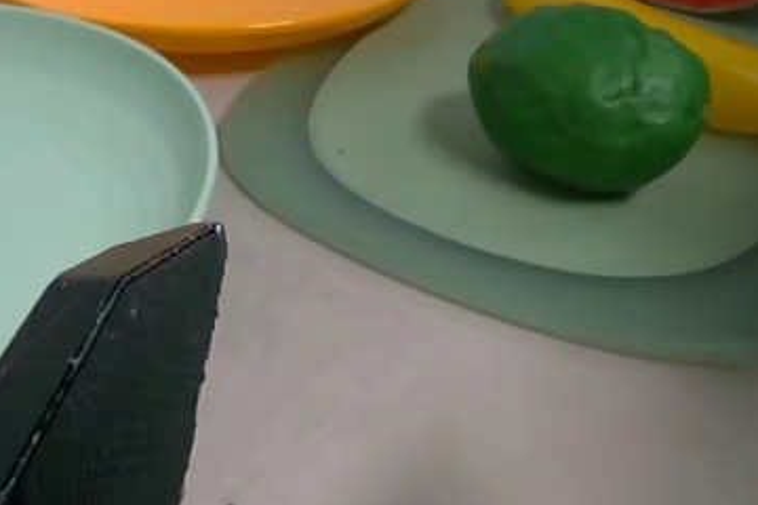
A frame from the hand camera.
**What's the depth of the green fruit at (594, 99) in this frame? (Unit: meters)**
0.220 meters, roughly.

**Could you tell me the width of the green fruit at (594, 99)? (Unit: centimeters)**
It's about 6.6 centimeters across.

